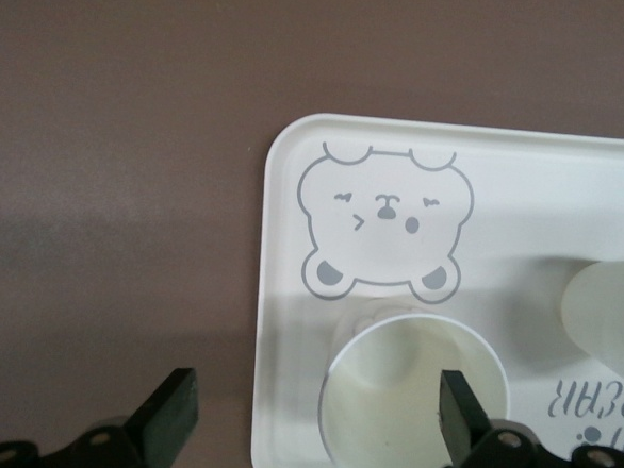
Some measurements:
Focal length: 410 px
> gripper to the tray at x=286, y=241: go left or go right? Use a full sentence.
In this image, the tray at x=286, y=241 sits on the gripper's left.
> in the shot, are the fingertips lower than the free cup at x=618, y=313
Yes.
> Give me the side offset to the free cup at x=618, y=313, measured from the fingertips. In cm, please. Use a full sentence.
The side-to-side move that centers the gripper on the free cup at x=618, y=313 is 14.1cm right.
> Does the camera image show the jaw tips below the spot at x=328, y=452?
No.
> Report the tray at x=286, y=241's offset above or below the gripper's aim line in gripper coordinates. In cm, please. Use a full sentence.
For the arm to point straight at the tray at x=286, y=241, its up/down shift in the gripper's frame is 5.3cm up.
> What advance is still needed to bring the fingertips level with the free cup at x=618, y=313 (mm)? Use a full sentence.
Looking down the gripper's axis, the fingertips are behind the free cup at x=618, y=313 by 34mm.
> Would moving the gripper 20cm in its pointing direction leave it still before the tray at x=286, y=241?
No.
